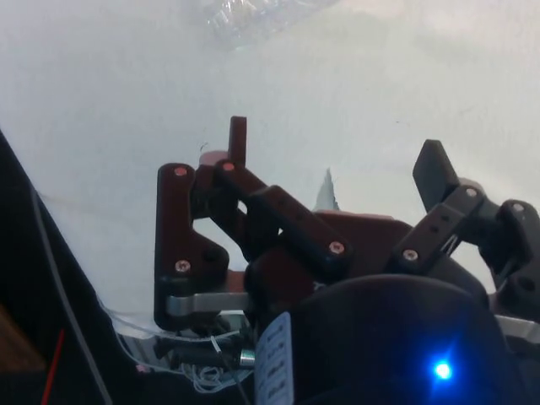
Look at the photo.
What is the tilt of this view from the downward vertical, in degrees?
45°
